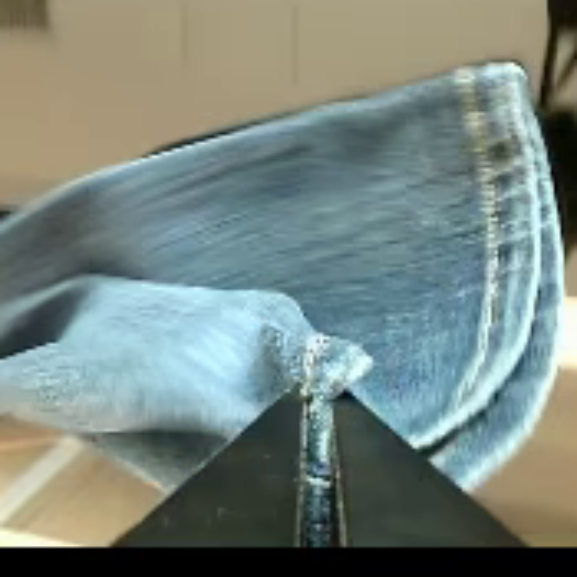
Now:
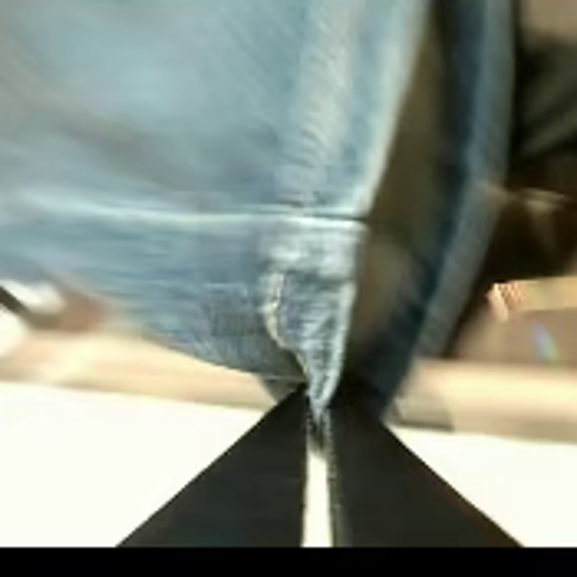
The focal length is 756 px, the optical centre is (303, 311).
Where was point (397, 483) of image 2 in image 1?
on the gripper
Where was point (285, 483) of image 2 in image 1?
on the gripper
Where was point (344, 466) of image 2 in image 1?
on the gripper
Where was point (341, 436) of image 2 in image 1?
on the gripper
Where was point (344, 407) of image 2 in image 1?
on the gripper
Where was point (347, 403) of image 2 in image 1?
on the gripper
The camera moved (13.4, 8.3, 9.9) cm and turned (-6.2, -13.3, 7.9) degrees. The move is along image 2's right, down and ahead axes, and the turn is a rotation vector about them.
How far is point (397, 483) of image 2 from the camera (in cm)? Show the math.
In image 1: it moves with the camera, so can't triangulate
Estimated depth ≈ 11.6 cm
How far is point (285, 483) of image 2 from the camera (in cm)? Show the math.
In image 1: it moves with the camera, so can't triangulate
Estimated depth ≈ 11.8 cm
